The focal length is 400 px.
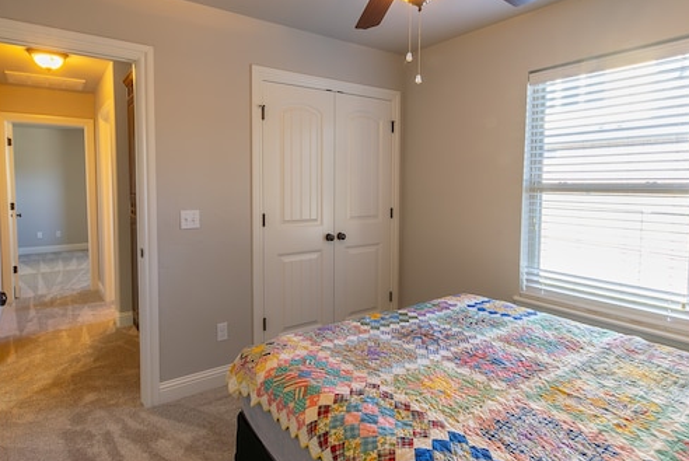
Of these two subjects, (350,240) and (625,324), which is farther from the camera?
(350,240)

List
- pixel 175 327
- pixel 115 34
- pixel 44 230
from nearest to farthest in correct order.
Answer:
1. pixel 115 34
2. pixel 175 327
3. pixel 44 230

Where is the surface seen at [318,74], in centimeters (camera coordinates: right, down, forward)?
(-21, -121, 301)

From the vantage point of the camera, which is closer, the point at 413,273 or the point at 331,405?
the point at 331,405

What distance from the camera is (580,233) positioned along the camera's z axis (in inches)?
100.0

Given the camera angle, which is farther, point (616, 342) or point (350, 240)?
point (350, 240)

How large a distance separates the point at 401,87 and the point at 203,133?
1.87m

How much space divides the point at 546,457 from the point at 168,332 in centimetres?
218

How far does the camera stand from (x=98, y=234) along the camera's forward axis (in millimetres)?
4736

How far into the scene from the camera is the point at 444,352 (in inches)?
64.7

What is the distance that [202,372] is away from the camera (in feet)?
8.80

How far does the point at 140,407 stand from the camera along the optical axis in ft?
8.11

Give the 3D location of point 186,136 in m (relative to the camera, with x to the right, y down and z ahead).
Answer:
(-1.00, -0.60, 2.45)

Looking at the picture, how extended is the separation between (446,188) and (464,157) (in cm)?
29

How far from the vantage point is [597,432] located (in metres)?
1.16

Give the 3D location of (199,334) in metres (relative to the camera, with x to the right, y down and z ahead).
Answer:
(-0.96, 0.68, 2.65)

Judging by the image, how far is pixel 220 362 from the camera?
2.76 m

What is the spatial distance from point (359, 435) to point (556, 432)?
54cm

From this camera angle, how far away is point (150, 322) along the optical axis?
7.97 feet

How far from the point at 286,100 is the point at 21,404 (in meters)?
2.59

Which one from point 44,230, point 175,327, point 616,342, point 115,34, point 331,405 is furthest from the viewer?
point 44,230

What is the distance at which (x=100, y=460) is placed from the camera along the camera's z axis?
201cm

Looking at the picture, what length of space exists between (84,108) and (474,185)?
456cm
